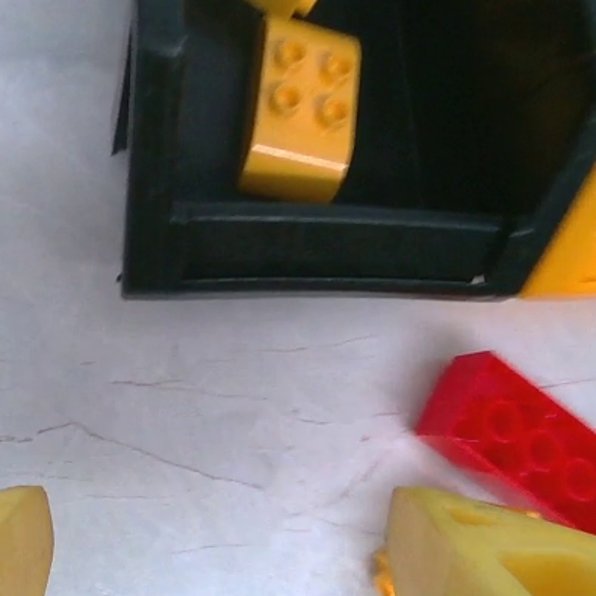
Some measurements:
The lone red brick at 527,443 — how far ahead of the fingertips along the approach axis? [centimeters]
7.6 centimeters
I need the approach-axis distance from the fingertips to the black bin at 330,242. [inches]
3.1 inches
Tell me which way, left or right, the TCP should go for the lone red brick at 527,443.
right
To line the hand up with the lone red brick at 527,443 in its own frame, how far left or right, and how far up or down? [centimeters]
9.6 centimeters to the right, 4.8 centimeters down
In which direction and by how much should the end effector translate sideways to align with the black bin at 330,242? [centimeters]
3.0 centimeters to the right
